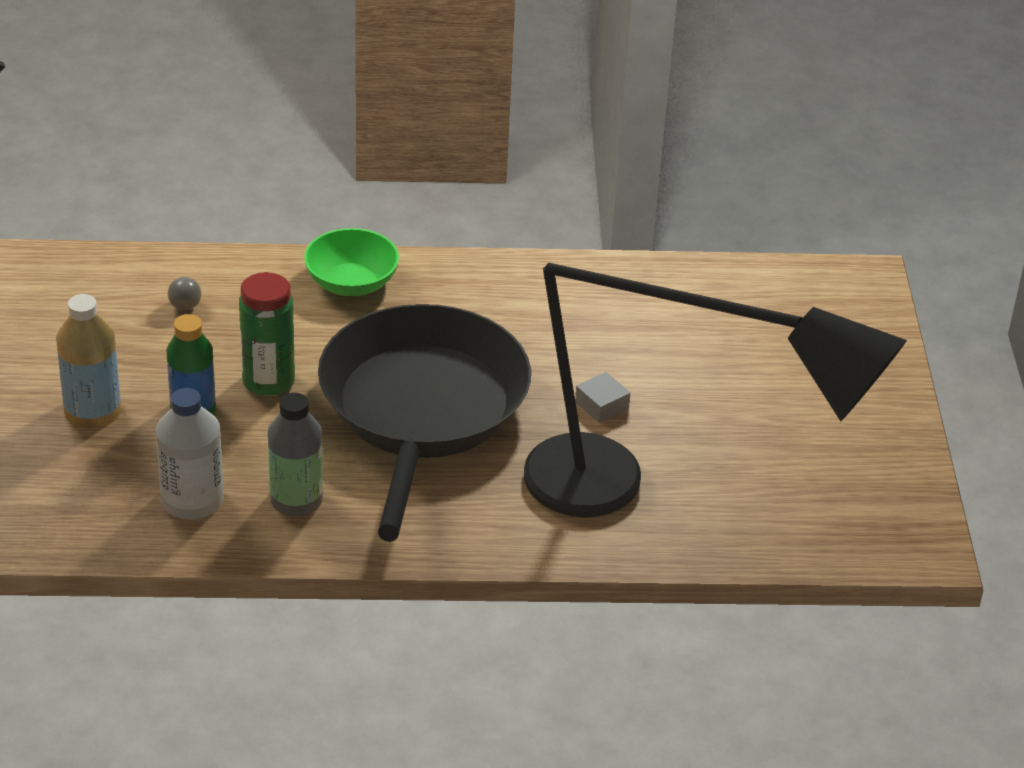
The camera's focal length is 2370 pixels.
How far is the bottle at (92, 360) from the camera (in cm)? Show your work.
True size ≈ 6.1 cm
Opposite edges: (59, 364), (116, 358)
Apparent size = sqrt((116 - 59)^2 + (364 - 358)^2) = 57 px
Distance = focal length * true size / apparent size = 2370 * 6.1 / 57 = 253.6 cm
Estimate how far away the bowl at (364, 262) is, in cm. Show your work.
True size ≈ 11.0 cm
Opposite edges: (305, 262), (397, 262)
Apparent size = 397 - 305 = 92 px
Distance = focal length * true size / apparent size = 2370 * 11.0 / 92 = 283.4 cm
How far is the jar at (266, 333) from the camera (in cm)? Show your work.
True size ≈ 14.4 cm
Opposite edges: (265, 272), (268, 395)
Apparent size = sqrt((268 - 265)^2 + (395 - 272)^2) = 123 px
Distance = focal length * true size / apparent size = 2370 * 14.4 / 123 = 277.5 cm
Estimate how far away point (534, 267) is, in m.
2.887
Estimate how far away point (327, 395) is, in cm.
262.4
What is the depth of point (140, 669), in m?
3.448
